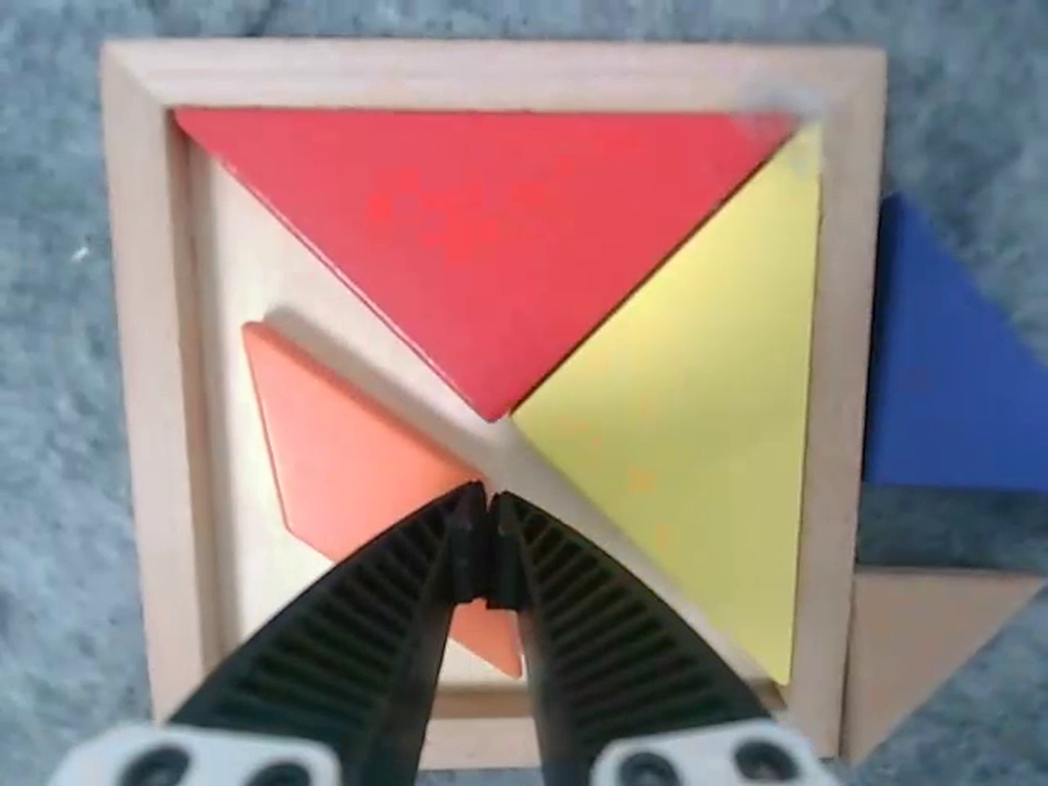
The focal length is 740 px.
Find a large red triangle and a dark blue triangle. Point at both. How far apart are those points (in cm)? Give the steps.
Large red triangle: at (492, 228), depth ≈ 11.7 cm
Dark blue triangle: at (950, 393), depth ≈ 12.4 cm
Offset across the image ≈ 8.1 cm
Depth offset = 12.4 - 11.7 = 0.7 cm
Total distance = √(offset across the image² + depth offset²) = √(8.1² + 0.7²) = 8.1 cm
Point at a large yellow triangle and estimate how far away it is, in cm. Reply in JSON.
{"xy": [706, 444], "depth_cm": 12.5}
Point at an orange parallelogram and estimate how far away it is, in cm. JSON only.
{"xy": [334, 451], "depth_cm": 12.7}
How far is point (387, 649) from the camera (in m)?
0.090
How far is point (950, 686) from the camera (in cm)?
14.1
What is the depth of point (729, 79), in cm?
11.5
